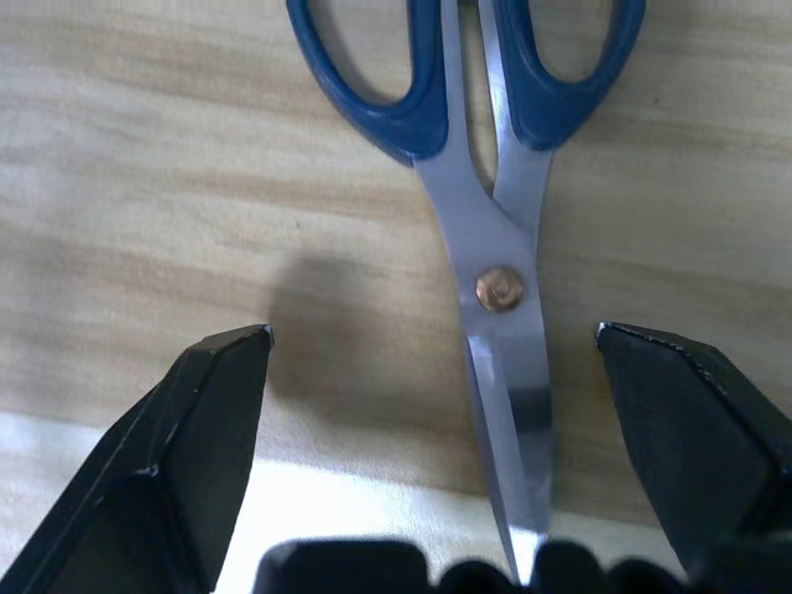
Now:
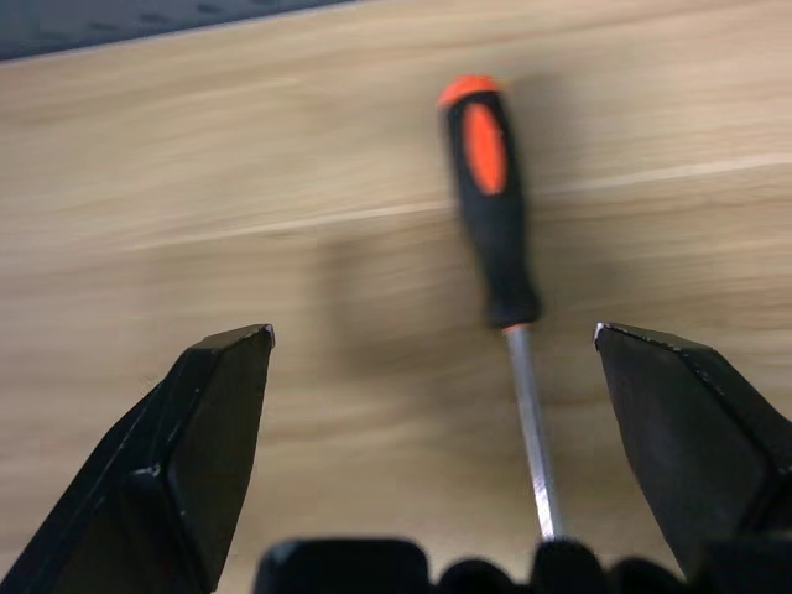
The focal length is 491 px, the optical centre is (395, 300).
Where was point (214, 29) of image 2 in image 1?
out of view
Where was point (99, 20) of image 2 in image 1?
out of view
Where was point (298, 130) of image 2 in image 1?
out of view
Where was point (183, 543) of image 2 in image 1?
on the gripper
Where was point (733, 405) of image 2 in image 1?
on the gripper
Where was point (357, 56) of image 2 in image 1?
out of view
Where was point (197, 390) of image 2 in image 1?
on the gripper
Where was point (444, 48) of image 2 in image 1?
out of view
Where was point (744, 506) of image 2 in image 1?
on the gripper
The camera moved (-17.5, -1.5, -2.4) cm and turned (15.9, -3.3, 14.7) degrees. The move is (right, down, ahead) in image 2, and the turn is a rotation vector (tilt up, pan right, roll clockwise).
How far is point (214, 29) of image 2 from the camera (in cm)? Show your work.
Match in image 1: out of view, so can't triangulate
Estimated depth ≈ 22.0 cm
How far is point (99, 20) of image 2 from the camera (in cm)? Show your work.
Match in image 1: out of view, so can't triangulate
Estimated depth ≈ 20.9 cm
